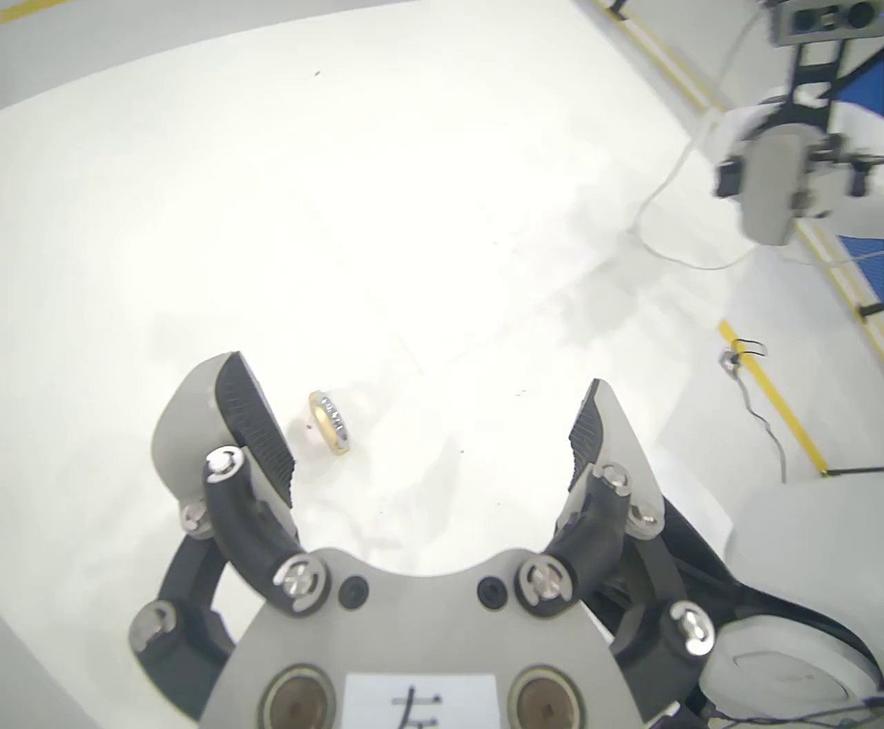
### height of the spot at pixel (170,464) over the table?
15.6 centimeters

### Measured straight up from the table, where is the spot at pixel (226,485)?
16.8 centimeters

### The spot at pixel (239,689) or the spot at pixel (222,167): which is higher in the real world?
the spot at pixel (239,689)

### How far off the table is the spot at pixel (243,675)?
18.9 centimeters

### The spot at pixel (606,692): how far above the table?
21.0 centimeters

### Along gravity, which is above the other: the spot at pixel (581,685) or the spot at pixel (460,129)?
the spot at pixel (581,685)

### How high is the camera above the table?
25.7 centimeters

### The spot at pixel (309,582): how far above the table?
18.6 centimeters

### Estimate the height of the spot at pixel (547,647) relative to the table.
20.4 centimeters

